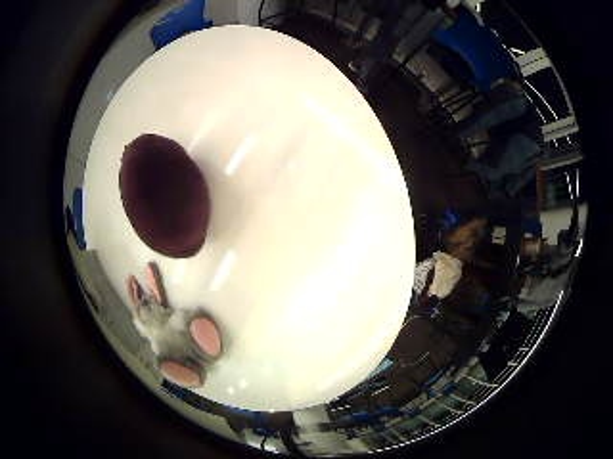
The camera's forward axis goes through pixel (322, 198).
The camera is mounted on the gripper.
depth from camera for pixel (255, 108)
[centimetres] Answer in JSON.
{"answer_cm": 13.9}
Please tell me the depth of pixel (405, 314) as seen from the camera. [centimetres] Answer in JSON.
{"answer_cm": 16.6}
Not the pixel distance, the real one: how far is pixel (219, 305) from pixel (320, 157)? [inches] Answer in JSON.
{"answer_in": 8.2}
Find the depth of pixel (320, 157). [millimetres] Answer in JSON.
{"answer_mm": 153}
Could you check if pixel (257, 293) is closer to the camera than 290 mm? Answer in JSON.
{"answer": true}
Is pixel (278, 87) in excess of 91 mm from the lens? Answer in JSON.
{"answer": true}
